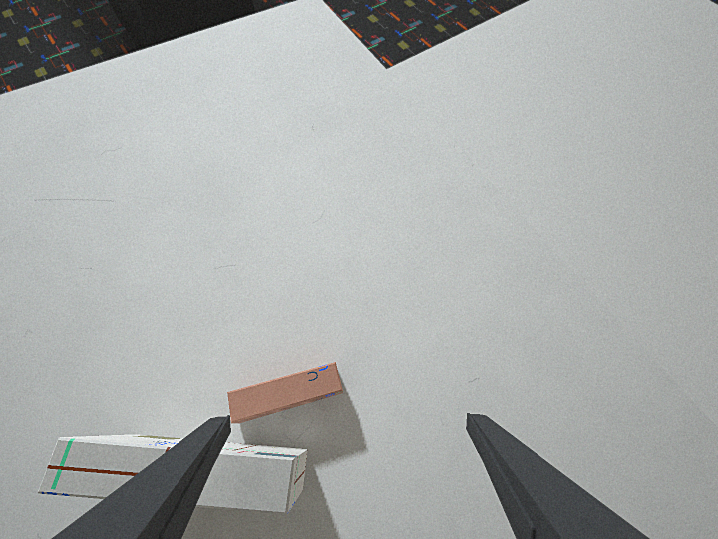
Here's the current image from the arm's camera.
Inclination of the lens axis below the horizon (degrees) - 66 degrees
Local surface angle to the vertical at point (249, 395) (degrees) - 90 degrees
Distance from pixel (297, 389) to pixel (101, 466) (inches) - 3.1 inches
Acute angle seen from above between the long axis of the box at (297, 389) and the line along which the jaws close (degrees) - 15 degrees
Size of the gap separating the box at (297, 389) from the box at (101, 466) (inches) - 0.3 inches
